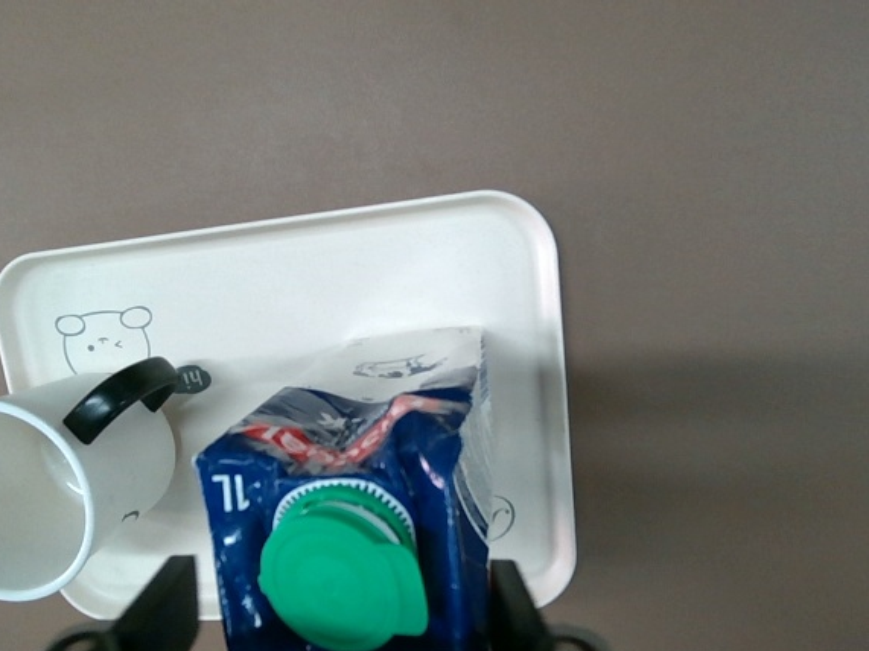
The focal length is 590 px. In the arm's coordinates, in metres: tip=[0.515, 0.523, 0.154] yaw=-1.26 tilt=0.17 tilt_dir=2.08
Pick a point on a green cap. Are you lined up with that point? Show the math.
Green cap: at (340, 566)
Spot straight below the gripper: (347, 581)
Gap right in the image ≈ 0.010 m
Gap up in the image ≈ 0.029 m
Image right, in the arm's axes = (cos(yaw), sin(yaw)) = (cos(-1.26), sin(-1.26)) = (0.306, -0.952)
Image up, in the arm's axes = (-sin(yaw), cos(yaw)) = (0.952, 0.306)
Move = gap right × image right + gap up × image up = 0.010 × (0.306, -0.952) + 0.029 × (0.952, 0.306) = (0.031, -0.001) m
Target = tip + move = (0.515, 0.523) + (0.031, -0.001) = (0.546, 0.522) m
Distance to move = √(0.031² + (-0.001)²) = 0.031 m
Lined up (within 0.02 m)? 0.031 ≥ 0.02, so no
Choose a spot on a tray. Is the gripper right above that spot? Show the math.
Tray: at (241, 300)
Spot straight below the gripper: (347, 581)
Gap right in the image ≈ -0.090 m
Gap up in the image ≈ 0.073 m
Image right, in the arm's axes = (cos(yaw), sin(yaw)) = (cos(-1.26), sin(-1.26)) = (0.306, -0.952)
Image up, in the arm's axes = (-sin(yaw), cos(yaw)) = (0.952, 0.306)
Move = gap right × image right + gap up × image up = -0.090 × (0.306, -0.952) + 0.073 × (0.952, 0.306) = (0.042, 0.108) m
Target = tip + move = (0.515, 0.523) + (0.042, 0.108) = (0.557, 0.631) m
Distance to move = √(0.042² + 0.108²) = 0.116 m
Lined up (within 0.02 m)? 0.116 ≥ 0.02, so no
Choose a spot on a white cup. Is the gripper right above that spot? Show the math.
White cup: at (22, 482)
Spot straight below the gripper: (347, 581)
Gap right in the image ≈ -0.201 m
Gap up in the image ≈ -0.020 m, ignoring height (the point only appears above the landing spot because of the viewpoint)
Image right, in the arm's axes = (cos(yaw), sin(yaw)) = (cos(-1.26), sin(-1.26)) = (0.306, -0.952)
Image up, in the arm's axes = (-sin(yaw), cos(yaw)) = (0.952, 0.306)
Move = gap right × image right + gap up × image up = -0.201 × (0.306, -0.952) + (-0.020) × (0.952, 0.306) = (-0.081, 0.185) m
Target = tip + move = (0.515, 0.523) + (-0.081, 0.185) = (0.434, 0.708) m
Distance to move = √((-0.081)² + 0.185²) = 0.202 m
Lined up (within 0.02 m)? 0.202 ≥ 0.02, so no
